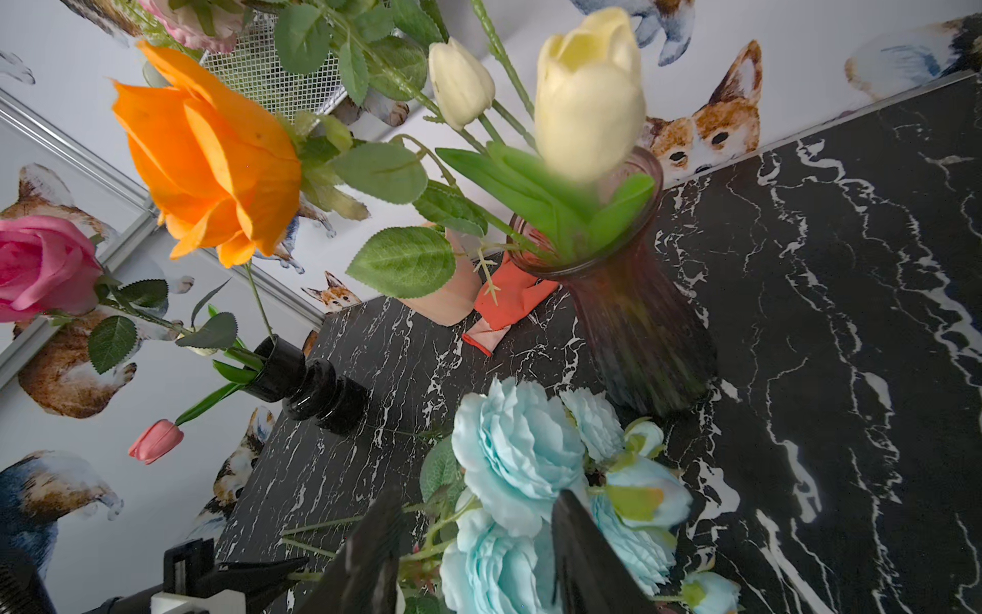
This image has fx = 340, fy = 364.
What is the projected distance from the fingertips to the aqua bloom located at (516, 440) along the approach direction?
Estimated 0.070 meters.

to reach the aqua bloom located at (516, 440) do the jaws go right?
Yes

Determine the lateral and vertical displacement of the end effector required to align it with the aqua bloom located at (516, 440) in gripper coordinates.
Go 0.019 meters to the right and 0.048 meters down.

